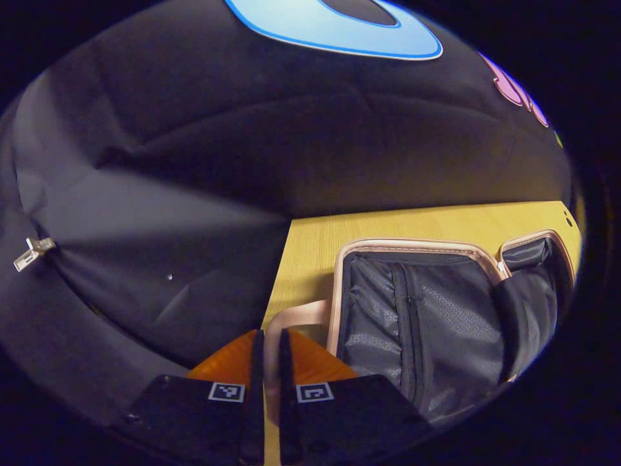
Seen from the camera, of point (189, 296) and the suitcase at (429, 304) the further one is point (189, 296).
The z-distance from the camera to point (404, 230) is 15 inches.
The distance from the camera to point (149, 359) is 9 inches.
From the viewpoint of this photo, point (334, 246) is 14 inches away.
